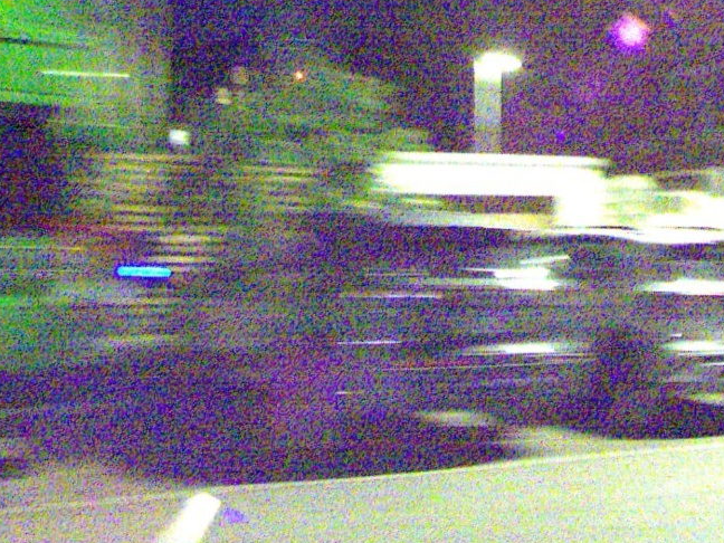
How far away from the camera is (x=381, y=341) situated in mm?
7023

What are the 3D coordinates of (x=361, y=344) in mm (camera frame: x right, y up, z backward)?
(6, -447, -7065)

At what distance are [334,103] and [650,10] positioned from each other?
13147 mm

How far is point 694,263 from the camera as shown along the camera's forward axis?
880cm

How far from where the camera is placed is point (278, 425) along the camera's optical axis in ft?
27.9

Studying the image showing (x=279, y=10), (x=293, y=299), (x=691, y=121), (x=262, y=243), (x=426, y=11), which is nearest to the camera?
(x=293, y=299)

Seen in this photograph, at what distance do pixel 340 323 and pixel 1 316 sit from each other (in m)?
2.22

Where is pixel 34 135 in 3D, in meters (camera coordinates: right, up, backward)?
(-1.76, 0.71, -6.13)

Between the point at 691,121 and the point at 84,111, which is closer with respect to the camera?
the point at 84,111

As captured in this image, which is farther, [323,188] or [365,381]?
[323,188]

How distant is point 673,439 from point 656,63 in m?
16.9

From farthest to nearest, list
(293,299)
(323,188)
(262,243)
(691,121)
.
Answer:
(691,121)
(323,188)
(262,243)
(293,299)

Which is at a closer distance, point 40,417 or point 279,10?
point 40,417

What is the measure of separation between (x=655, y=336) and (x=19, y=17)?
16.8 feet

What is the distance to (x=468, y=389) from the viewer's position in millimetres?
7244

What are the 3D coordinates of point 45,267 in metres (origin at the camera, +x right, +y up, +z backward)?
(-1.70, 0.03, -6.16)

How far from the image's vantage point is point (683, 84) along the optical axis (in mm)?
21162

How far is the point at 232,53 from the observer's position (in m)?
63.3

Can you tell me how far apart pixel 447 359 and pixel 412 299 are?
1.41 ft

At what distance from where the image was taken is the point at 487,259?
7.47 metres

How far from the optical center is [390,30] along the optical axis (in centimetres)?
4225

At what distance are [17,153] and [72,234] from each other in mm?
499

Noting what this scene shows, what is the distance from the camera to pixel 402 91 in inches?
1653
